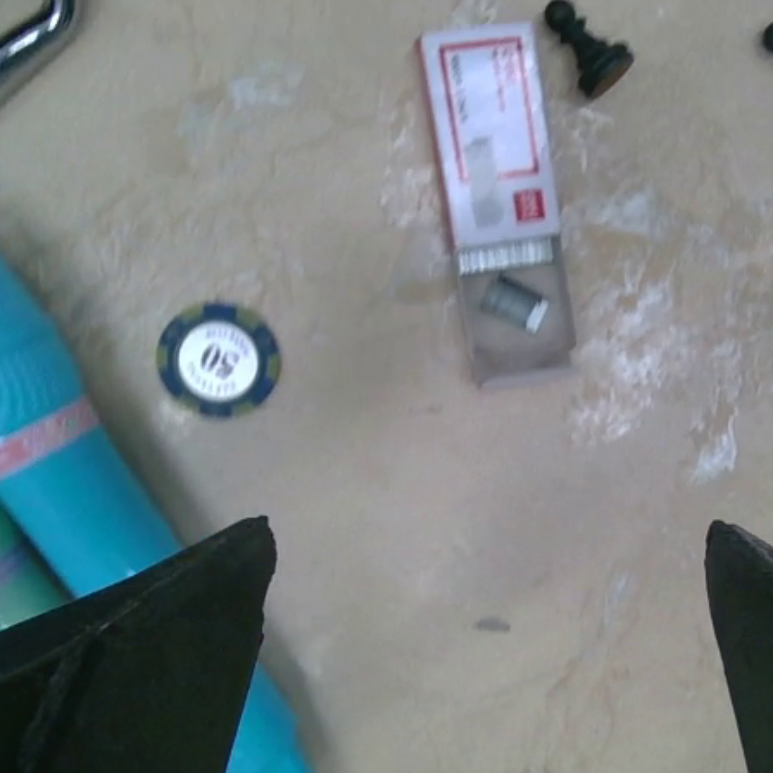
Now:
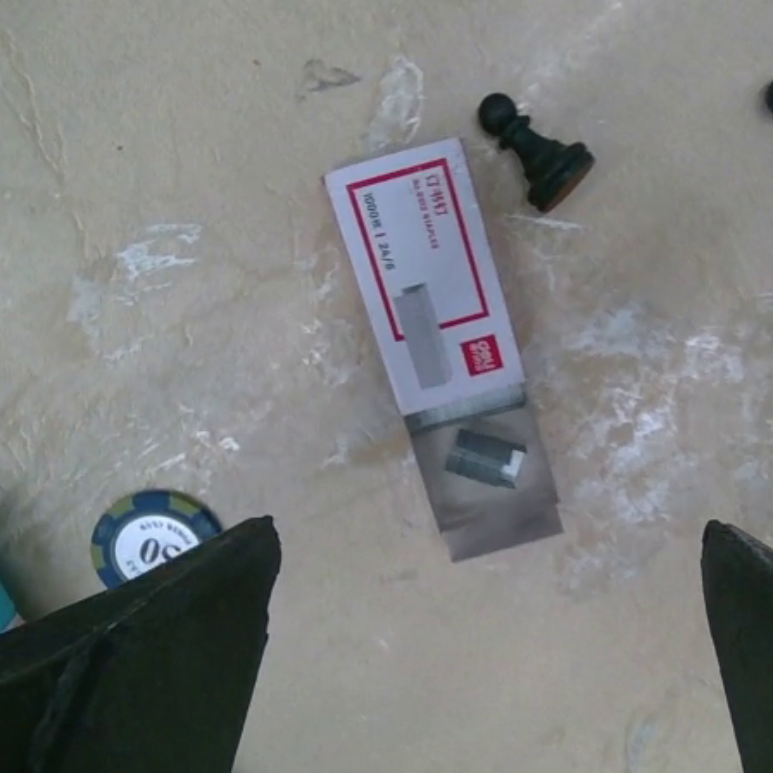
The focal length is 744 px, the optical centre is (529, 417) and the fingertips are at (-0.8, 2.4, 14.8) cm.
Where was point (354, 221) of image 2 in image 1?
[440, 78]
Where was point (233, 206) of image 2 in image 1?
[334, 58]
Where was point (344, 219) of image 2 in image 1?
[432, 75]
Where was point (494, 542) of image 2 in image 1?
[512, 385]
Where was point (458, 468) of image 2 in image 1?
[491, 310]
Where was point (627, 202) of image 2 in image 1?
[650, 106]
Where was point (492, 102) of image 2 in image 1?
[556, 6]
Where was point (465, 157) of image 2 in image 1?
[534, 41]
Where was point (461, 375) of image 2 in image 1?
[510, 220]
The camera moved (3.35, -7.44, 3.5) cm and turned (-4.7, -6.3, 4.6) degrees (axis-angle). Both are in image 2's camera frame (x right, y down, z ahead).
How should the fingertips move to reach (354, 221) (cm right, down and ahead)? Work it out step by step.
Match in image 1: (440, 78)
Lens distortion: small
With the camera's turn undone = (440, 78) rotated by (4.7, 6.3, -4.6) degrees = (490, 10)
Parallax in y = 10 - 221 = -211 px
Pixels from centre = 10 - 417 = -407 px
Depth = (focal length * move down - pixels from centre * move ahead) / parallax = (744 * (-7.44) - (-407) * 3.5) / (-211) = (-5535.36 - (-1424.5)) / (-211) = -4110.86 / (-211) = 19.5 cm
Right of the camera = (x - centre x) * depth / focal length = (354 - 529) * 19.5 / 744 = -4.6 cm
Down from the camera = (y - centre y) * depth / focal length = (221 - 417) * 19.5 / 744 = -5.1 cm
From the fingertips = (right, down, depth) - fingertips = (-4.6, -5.1, 19.5) - (-0.8, 2.4, 14.8) = (-3.8, -7.5, 4.7) cm
Between the fingers? no
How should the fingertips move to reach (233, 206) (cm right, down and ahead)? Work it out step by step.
Match in image 1: (334, 58)
Lens distortion: small
With the camera's turn undone = (334, 58) rotated by (4.7, 6.3, -4.6) degrees = (382, 4)
Parallax in y = 4 - 206 = -202 px
Pixels from centre = 4 - 417 = -413 px
Depth = (focal length * move down - pixels from centre * move ahead) / parallax = (744 * (-7.44) - (-413) * 3.5) / (-202) = (-5535.36 - (-1445.5)) / (-202) = -4089.86 / (-202) = 20.2 cm
Right of the camera = (x - centre x) * depth / focal length = (233 - 529) * 20.2 / 744 = -8.0 cm
Down from the camera = (y - centre y) * depth / focal length = (206 - 417) * 20.2 / 744 = -5.7 cm
From the fingertips = (right, down, depth) - fingertips = (-8.0, -5.7, 20.2) - (-0.8, 2.4, 14.8) = (-7.2, -8.1, 5.4) cm
Between the fingers? no
